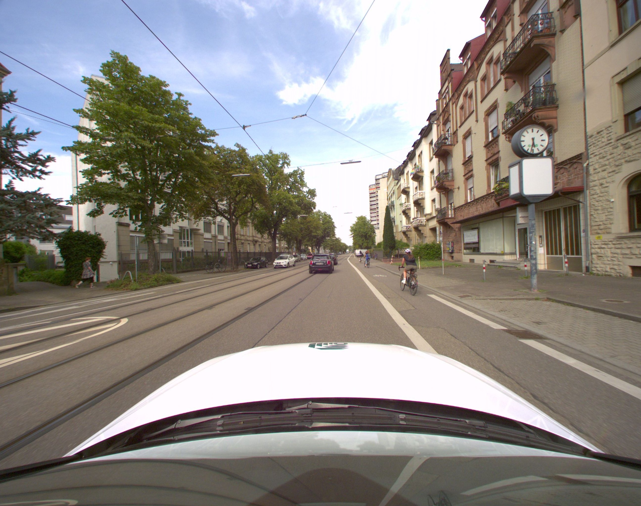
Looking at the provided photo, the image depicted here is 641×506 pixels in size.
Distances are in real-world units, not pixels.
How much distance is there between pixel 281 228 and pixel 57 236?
3263 cm

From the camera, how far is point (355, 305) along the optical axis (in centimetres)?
698

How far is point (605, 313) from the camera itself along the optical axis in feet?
17.1

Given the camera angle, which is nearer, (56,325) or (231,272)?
(56,325)

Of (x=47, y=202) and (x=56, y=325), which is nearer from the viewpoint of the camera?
(x=56, y=325)

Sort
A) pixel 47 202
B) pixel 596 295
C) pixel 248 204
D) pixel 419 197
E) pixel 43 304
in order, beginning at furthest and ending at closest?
pixel 419 197
pixel 248 204
pixel 47 202
pixel 43 304
pixel 596 295

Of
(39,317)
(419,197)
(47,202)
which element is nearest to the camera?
(39,317)

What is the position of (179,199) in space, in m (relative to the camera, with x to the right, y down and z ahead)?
(-11.32, -3.97, 18.63)

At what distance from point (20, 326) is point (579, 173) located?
19.2 meters

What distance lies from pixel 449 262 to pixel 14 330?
2392cm

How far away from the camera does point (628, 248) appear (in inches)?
338

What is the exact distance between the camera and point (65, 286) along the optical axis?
13.8 meters

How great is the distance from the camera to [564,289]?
7.31 metres

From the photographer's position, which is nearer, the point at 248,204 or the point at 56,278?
the point at 56,278

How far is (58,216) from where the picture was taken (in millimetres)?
11311

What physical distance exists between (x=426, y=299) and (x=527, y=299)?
8.74 feet

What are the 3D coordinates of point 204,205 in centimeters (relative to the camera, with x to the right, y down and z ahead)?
(-1211, -458, 2402)

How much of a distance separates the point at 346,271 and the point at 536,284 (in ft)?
39.4

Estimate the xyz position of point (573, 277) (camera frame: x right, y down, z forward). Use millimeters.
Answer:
(9642, 976, 9292)

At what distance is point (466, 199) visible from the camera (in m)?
20.6

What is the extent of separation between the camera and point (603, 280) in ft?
26.9

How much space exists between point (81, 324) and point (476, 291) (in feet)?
37.0

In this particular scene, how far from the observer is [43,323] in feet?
18.7
